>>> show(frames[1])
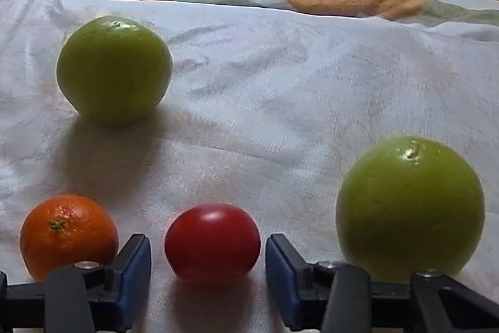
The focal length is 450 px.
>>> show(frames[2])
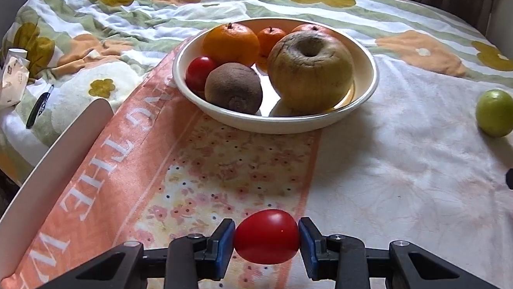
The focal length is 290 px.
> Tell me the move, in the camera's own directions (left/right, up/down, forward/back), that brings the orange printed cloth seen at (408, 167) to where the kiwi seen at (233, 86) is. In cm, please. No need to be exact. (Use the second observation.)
Left by 14 cm / up by 6 cm / back by 0 cm.
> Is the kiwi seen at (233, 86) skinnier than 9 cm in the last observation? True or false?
True.
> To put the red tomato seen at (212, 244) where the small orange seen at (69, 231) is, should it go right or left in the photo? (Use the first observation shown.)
Left.
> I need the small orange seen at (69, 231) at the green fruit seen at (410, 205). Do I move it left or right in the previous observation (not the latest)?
Right.
